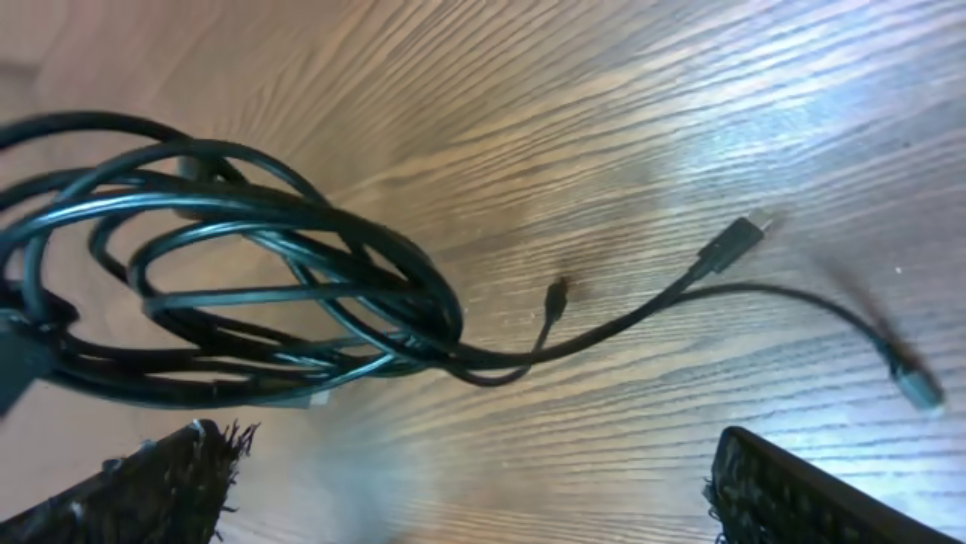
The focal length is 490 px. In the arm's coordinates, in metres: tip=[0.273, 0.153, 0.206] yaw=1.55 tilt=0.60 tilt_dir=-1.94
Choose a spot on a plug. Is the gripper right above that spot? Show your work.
Plug: pixel (737, 239)
Spot straight below the gripper: (690, 257)
Error right in the picture ≈ 0.022 m
Error up in the picture ≈ 0.013 m
Picture right, in the arm's axes = (cos(yaw), sin(yaw)) = (cos(1.55), sin(1.55)) = (0.021, 1.000)
Picture up, in the arm's axes = (-sin(yaw), cos(yaw)) = (-1.000, 0.021)
Move = error right * picture right + error up * picture up = 0.022 * (0.021, 1.000) + 0.013 * (-1.000, 0.021) = (-0.013, 0.022) m
New position = tip + move = (0.273, 0.153) + (-0.013, 0.022) = (0.260, 0.175) m
Distance to move = sqrt((-0.013)^2 + 0.022^2) = 0.026 m
Lined up (within 0.02 m)? 0.026 >= 0.02, so no
